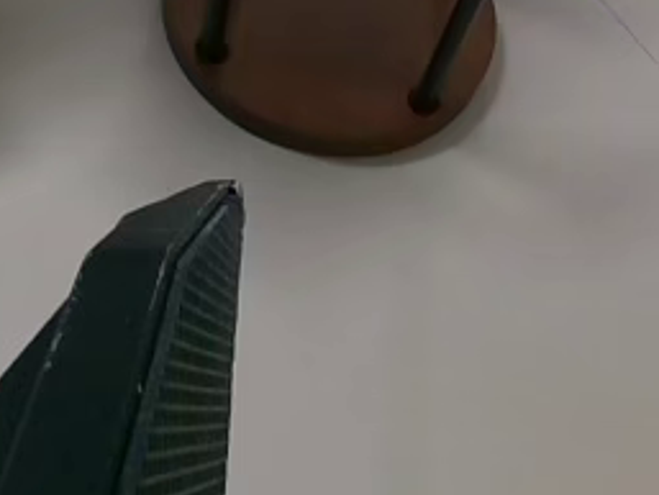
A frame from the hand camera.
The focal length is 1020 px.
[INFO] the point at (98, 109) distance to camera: 0.28 meters.
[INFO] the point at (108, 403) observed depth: 0.07 meters.
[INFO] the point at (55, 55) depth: 0.28 meters.
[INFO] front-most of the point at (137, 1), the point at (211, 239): The point at (211, 239).
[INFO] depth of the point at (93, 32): 0.29 meters.
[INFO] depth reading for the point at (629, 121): 0.32 meters.
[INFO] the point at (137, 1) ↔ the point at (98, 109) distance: 0.04 meters.
